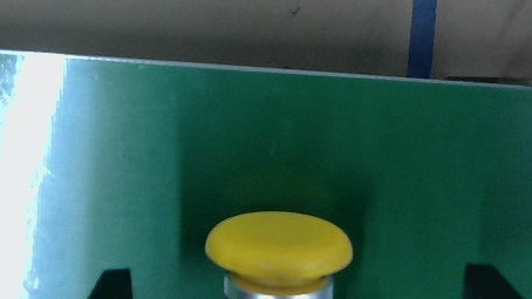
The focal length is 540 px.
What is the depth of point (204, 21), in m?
0.236
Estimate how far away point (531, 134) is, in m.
0.163
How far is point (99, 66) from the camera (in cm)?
16.5
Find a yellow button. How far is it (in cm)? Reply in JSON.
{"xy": [273, 250], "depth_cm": 14.2}
